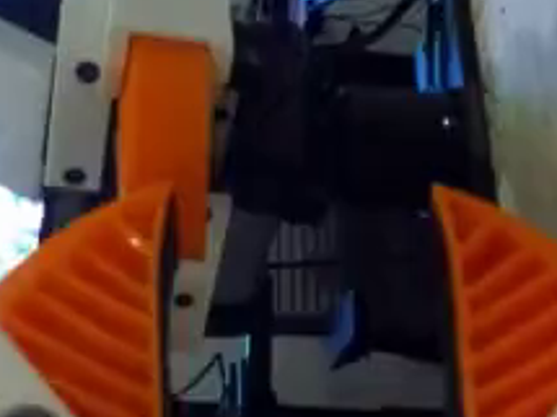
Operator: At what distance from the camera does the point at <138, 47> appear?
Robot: From where the picture was taken, the point at <138, 47> is about 0.24 meters away.
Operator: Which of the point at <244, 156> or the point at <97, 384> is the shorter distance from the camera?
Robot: The point at <244, 156> and the point at <97, 384> differ in depth, and the closer of them is the point at <97, 384>.
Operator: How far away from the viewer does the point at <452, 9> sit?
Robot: In camera coordinates, the point at <452, 9> has a depth of 0.51 meters.
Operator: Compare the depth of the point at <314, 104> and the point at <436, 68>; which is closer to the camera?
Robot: Between the point at <314, 104> and the point at <436, 68>, the one more in the foreground is the point at <314, 104>.
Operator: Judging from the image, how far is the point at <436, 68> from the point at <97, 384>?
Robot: distance from the point at <436, 68> to the point at <97, 384> is roughly 0.44 meters
